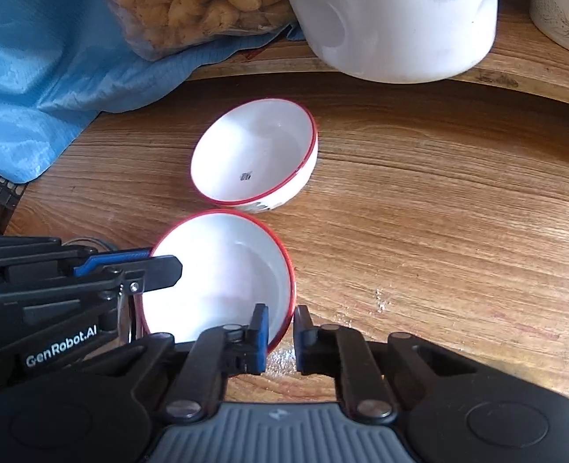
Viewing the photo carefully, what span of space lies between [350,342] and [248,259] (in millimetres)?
91

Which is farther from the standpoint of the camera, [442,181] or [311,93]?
[311,93]

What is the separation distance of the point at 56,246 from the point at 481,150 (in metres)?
0.269

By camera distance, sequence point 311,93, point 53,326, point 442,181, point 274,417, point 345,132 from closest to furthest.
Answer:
point 274,417 < point 53,326 < point 442,181 < point 345,132 < point 311,93

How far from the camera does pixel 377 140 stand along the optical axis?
0.716ft

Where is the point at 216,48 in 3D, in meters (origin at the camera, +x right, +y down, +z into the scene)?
(-0.049, -0.134, 0.209)

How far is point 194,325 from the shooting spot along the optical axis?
0.169 metres

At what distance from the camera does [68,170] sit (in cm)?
36.0

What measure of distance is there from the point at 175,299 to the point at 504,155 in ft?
0.748

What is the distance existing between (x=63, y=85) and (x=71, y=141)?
8.9 centimetres

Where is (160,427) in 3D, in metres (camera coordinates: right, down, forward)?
(-0.023, 0.037, 0.050)

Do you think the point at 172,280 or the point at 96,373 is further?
the point at 172,280

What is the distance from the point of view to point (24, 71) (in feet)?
0.988

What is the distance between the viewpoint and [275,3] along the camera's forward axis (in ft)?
0.568

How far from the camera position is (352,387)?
63 mm

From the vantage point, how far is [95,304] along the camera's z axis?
105mm

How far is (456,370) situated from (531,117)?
219 millimetres

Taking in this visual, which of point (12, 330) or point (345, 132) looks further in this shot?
point (345, 132)

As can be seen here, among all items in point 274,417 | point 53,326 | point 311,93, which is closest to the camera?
point 274,417

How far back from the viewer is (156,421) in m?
0.052

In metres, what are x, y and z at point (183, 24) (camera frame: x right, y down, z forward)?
(-0.071, -0.146, 0.189)

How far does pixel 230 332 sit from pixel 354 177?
146 mm

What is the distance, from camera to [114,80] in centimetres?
26.1
